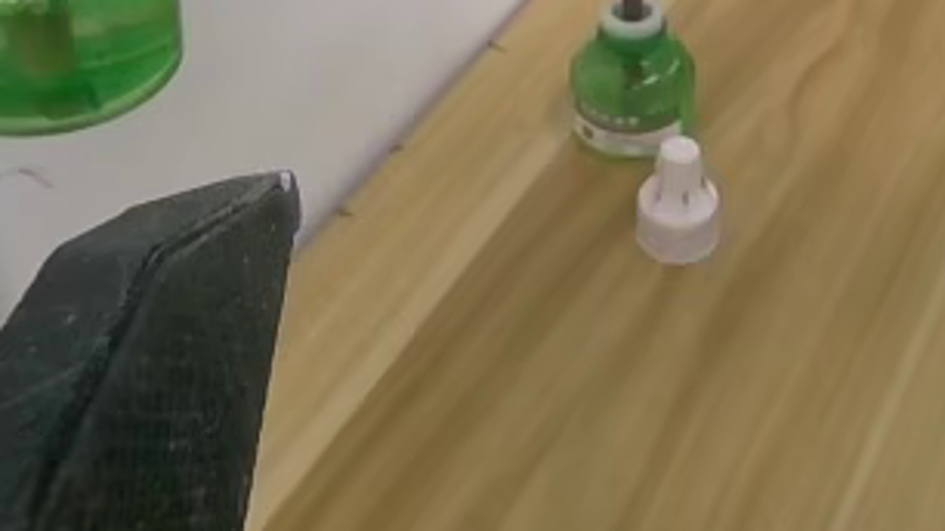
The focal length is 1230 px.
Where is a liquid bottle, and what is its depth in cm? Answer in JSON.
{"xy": [634, 75], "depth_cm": 41.6}
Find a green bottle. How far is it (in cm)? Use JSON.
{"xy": [29, 4], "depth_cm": 16.8}
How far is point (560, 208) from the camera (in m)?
0.410
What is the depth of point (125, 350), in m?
0.070
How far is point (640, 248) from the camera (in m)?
0.396
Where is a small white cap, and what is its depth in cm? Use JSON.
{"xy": [677, 205], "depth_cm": 38.6}
